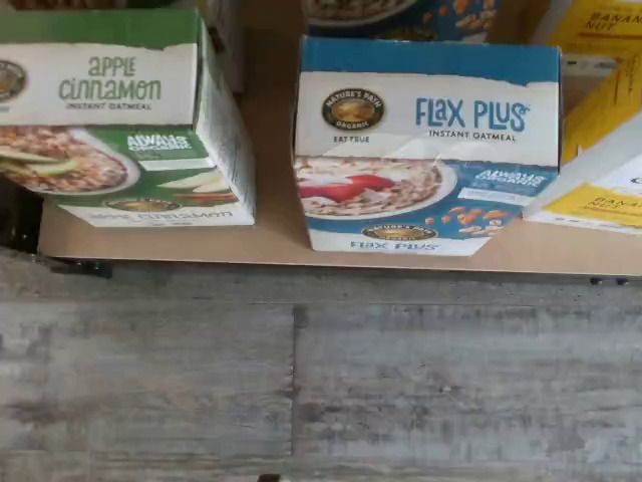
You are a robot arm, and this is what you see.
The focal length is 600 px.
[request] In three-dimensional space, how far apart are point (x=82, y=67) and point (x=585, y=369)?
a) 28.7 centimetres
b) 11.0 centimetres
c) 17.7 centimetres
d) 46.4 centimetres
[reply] d
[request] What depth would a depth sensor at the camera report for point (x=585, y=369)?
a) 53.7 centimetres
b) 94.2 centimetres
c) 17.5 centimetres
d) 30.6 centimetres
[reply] a
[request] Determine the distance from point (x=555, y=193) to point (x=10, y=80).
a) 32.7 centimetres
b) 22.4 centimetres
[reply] a
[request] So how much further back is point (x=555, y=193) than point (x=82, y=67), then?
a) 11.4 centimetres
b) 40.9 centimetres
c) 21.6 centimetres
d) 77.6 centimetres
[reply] a
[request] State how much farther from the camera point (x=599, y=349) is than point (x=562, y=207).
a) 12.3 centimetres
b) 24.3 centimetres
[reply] a
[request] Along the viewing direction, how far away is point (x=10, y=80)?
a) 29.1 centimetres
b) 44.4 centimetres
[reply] a
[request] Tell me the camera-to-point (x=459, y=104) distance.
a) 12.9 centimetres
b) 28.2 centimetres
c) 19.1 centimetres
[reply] b
